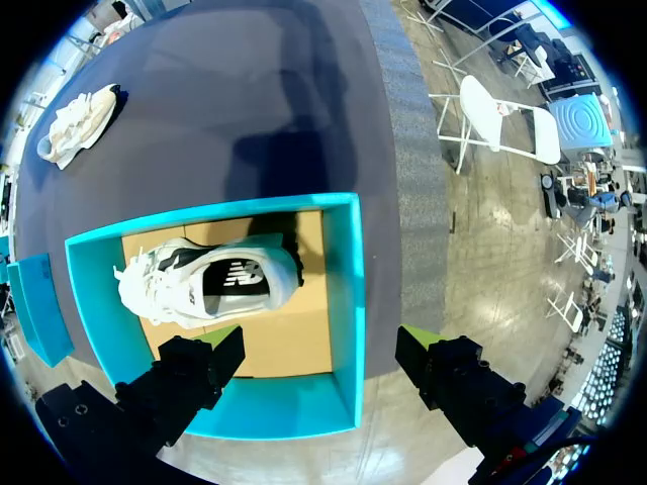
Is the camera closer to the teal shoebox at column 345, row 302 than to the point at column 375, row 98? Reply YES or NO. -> YES
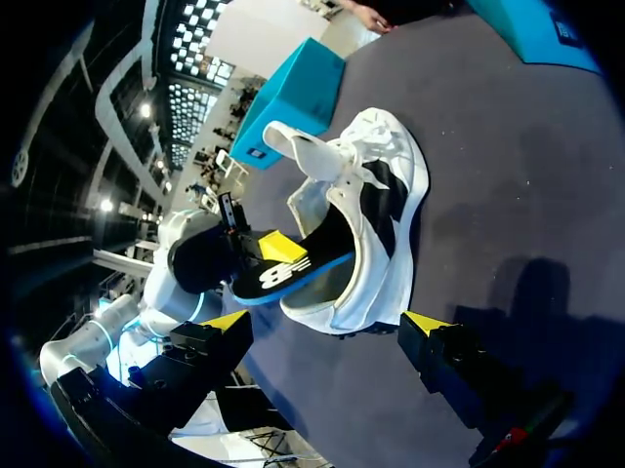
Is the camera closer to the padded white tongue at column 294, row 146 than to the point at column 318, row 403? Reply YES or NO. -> YES
